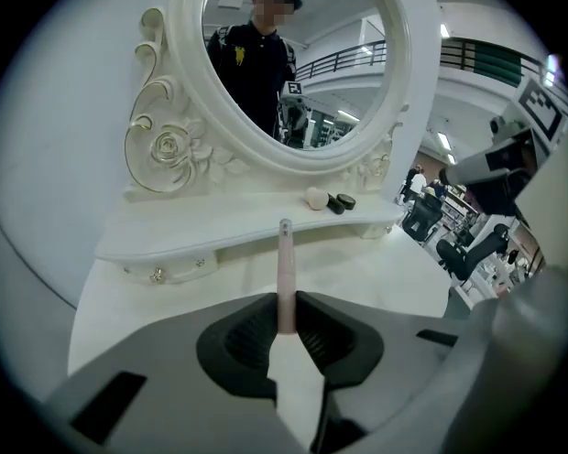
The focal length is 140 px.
Prompt: Estimate the camera's range to pixel x=329, y=191. No need to be exact.
Response: In this image, the depth of pixel x=329, y=191 is roughly 14 inches.

Prompt: Estimate the camera's range to pixel x=404, y=141. No need to be exact.
Response: In this image, the depth of pixel x=404, y=141 is roughly 14 inches.

Prompt: Estimate the camera's range to pixel x=165, y=231. No need to be exact.
Response: In this image, the depth of pixel x=165, y=231 is roughly 6 inches.

Prompt: Estimate the camera's range to pixel x=300, y=263. No need to be exact.
Response: In this image, the depth of pixel x=300, y=263 is roughly 11 inches.

Prompt: Estimate the camera's range to pixel x=230, y=213. No need to be exact.
Response: In this image, the depth of pixel x=230, y=213 is roughly 9 inches.

Prompt: Estimate the camera's range to pixel x=245, y=156. No need to be exact.
Response: In this image, the depth of pixel x=245, y=156 is roughly 9 inches.

Prompt: camera to pixel x=342, y=210 distance pls
No need to be exact.
Response: In this image, the depth of pixel x=342, y=210 is roughly 11 inches.

Prompt: Tell me the distance between pixel x=329, y=191 and pixel x=300, y=263. No need to be exact.
Response: The vector from pixel x=329, y=191 to pixel x=300, y=263 has a length of 8 inches.

